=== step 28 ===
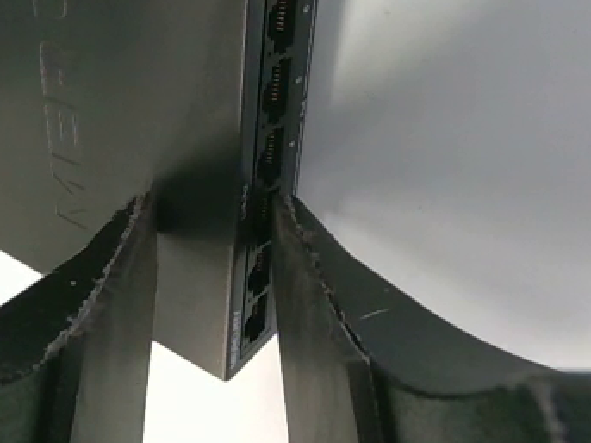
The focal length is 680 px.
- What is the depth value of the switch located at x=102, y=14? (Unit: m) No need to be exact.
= 0.13
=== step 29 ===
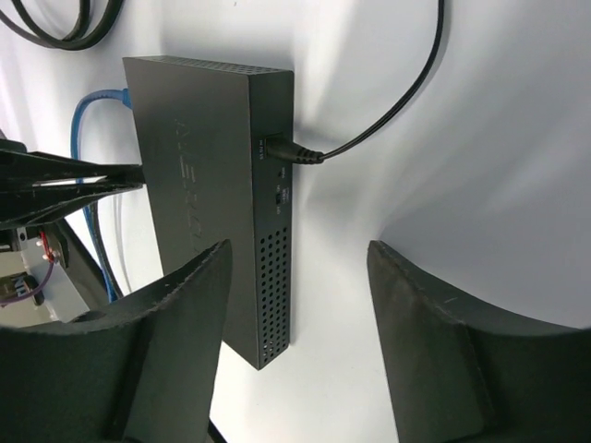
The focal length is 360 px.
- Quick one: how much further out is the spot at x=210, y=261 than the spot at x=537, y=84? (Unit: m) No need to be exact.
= 0.03
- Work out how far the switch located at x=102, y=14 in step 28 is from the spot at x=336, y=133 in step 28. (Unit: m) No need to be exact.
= 0.05
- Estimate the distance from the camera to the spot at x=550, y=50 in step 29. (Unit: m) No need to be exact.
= 0.09
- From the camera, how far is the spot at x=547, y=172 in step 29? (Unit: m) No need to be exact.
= 0.10
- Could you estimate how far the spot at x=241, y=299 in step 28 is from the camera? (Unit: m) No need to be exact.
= 0.14
